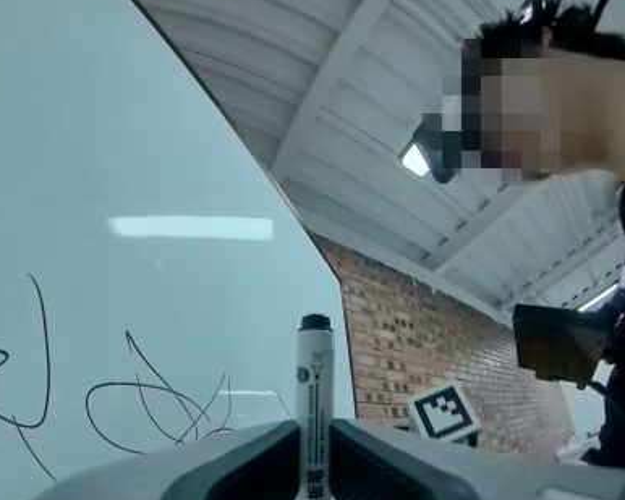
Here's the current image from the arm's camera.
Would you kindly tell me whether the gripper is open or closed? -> The gripper is closed around a marker.
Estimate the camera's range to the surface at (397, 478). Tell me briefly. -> Approximately 0.05 metres.
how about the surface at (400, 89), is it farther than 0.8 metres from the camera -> Yes
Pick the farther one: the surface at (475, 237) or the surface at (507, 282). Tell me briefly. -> Probably the surface at (507, 282).
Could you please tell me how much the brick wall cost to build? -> I'm sorry, but the cost of the wall can't be determined from a photo.
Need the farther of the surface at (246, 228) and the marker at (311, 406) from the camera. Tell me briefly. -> Probably the surface at (246, 228).
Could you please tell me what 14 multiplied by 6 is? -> It is 84.
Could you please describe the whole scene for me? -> A gripper holds a whiteboard marker upright next to a whiteboard with black scribbles on it. Behind it are a brick wall, a pale ceiling with beams, and a square black-and-white patterned tag. A person with a pixelated face is at the right side of the view.
